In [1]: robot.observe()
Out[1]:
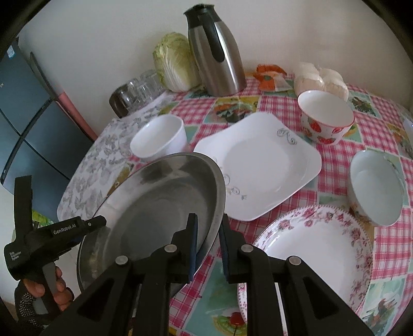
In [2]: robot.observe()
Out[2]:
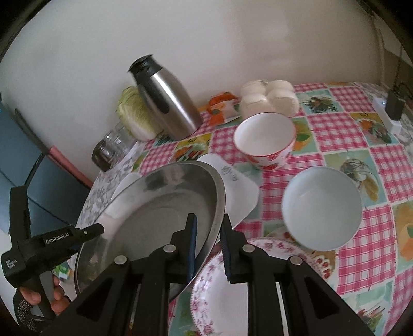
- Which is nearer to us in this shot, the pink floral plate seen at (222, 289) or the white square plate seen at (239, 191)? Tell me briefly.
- The pink floral plate is nearer.
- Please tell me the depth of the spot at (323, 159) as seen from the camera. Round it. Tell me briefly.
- I'd say 23 cm.
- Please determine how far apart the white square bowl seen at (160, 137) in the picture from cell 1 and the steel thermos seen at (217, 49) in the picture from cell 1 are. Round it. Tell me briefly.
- Somewhere around 24 cm.
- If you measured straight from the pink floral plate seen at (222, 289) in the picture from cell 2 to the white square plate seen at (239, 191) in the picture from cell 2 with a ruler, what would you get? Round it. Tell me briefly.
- Somewhere around 16 cm.
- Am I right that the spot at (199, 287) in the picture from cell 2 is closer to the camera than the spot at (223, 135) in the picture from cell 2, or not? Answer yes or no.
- yes
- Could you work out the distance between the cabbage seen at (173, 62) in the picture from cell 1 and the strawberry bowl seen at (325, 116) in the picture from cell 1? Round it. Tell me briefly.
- Around 41 cm, point to point.
